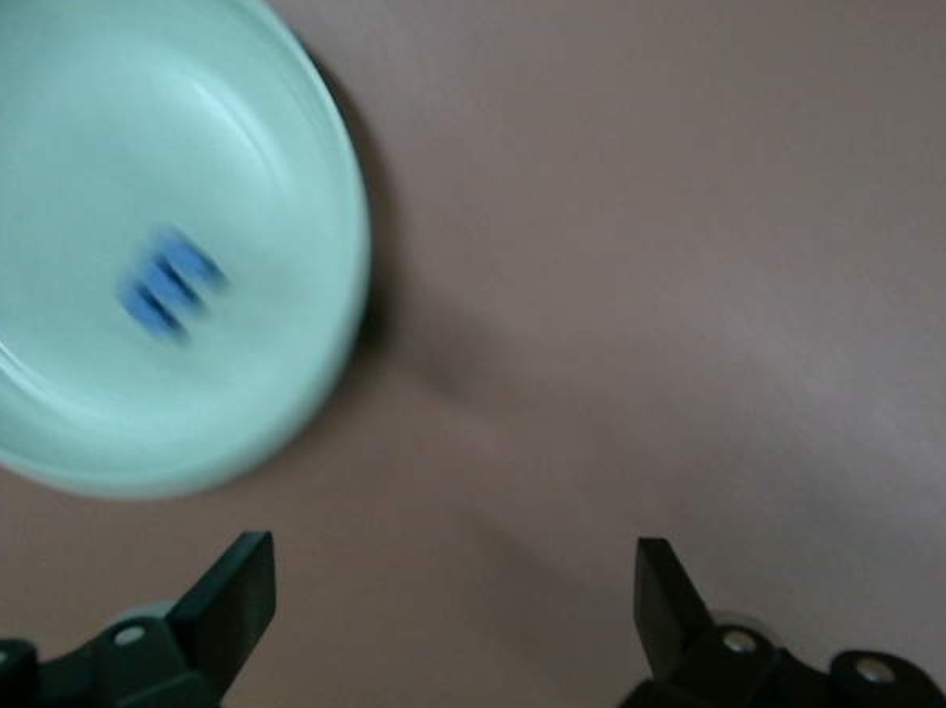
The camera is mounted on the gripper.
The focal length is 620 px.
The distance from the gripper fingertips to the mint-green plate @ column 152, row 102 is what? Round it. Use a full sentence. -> The distance from the fingertips to the mint-green plate @ column 152, row 102 is 20 cm.
